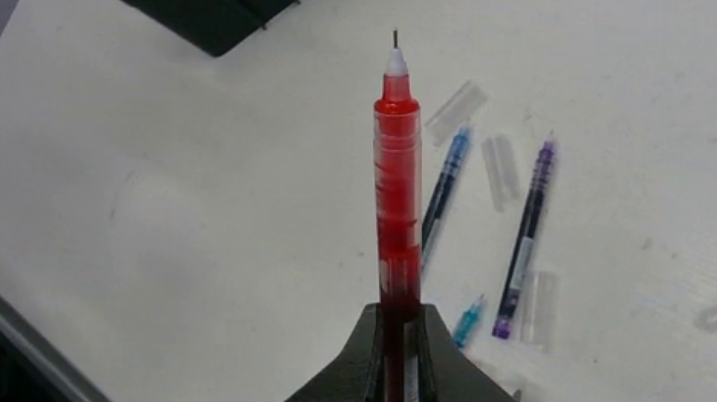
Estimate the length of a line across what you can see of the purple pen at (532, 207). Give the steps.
True size ~ 11.8 cm
Edges: (500, 336), (551, 138)
Size in pixels = sqrt((551 - 500)**2 + (336 - 138)**2) = 204 px
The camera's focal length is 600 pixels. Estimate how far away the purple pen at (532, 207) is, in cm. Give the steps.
Depth = focal length * true size / size in pixels = 600 * 11.8 / 204 = 34.7 cm
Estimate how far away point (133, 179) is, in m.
0.48
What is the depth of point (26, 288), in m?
0.51
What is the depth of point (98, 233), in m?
0.48
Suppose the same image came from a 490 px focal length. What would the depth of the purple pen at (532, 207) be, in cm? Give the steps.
Depth = focal length * true size / size in pixels = 490 * 11.8 / 204 = 28.3 cm
